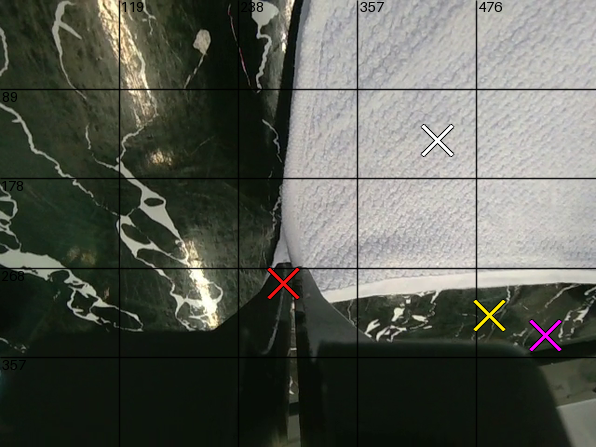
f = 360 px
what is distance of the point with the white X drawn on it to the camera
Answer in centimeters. 14.8
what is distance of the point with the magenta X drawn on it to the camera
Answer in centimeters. 30.1
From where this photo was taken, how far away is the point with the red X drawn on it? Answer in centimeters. 11.6
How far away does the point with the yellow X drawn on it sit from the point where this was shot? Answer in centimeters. 26.0
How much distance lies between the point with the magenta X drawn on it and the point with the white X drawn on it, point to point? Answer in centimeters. 24.9
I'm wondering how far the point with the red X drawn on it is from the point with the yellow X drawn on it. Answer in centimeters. 20.8
